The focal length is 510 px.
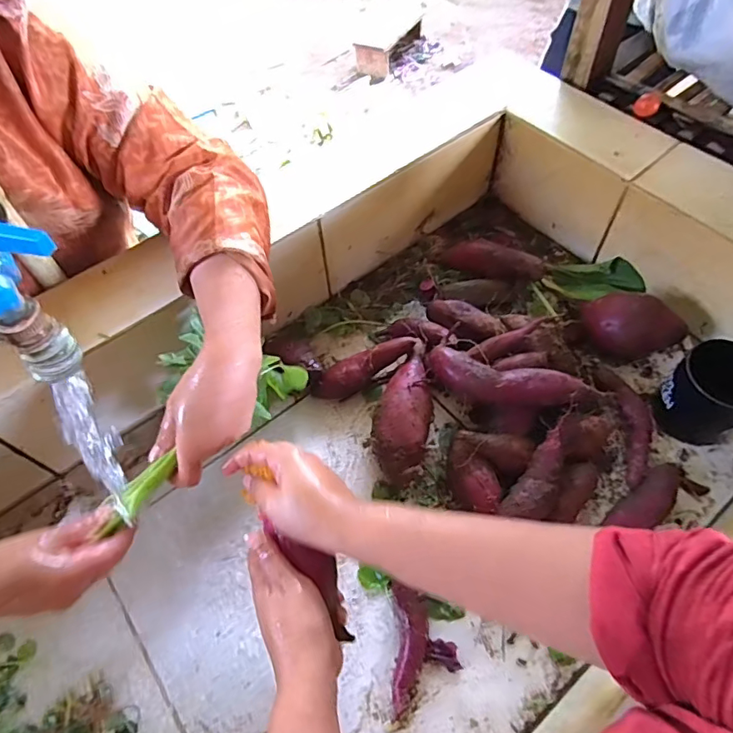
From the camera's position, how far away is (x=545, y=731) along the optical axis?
44.3 cm

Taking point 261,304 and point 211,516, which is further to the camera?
point 211,516

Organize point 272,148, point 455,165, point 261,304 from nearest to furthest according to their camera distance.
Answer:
point 261,304
point 455,165
point 272,148

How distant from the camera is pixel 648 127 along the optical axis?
64.1 centimetres

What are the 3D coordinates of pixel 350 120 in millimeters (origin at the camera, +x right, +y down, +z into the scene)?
(-78, -1179, 2447)

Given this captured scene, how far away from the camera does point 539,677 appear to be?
463 mm

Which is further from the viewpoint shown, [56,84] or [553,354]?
[553,354]

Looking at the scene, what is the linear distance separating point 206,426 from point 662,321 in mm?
519

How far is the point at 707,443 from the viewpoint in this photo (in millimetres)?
568

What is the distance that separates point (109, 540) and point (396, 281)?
46.7 cm

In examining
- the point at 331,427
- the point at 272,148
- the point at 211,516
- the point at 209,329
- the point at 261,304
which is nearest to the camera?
the point at 209,329

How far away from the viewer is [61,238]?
0.527m

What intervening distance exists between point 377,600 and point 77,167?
1.706 feet

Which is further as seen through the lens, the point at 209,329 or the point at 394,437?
the point at 394,437

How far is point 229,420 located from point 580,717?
1.309ft

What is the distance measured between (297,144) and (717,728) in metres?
2.649

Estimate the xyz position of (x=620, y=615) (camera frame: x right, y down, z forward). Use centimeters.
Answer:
(13.9, 13.6, 27.9)

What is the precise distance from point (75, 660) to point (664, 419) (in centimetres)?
66.4

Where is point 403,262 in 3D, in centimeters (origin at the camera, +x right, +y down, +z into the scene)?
(5.3, -14.9, 73.3)

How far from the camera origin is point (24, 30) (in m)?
0.447

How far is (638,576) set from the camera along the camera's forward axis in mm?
280

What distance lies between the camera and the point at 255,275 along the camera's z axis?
1.588 feet

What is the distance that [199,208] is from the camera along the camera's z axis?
0.490 m
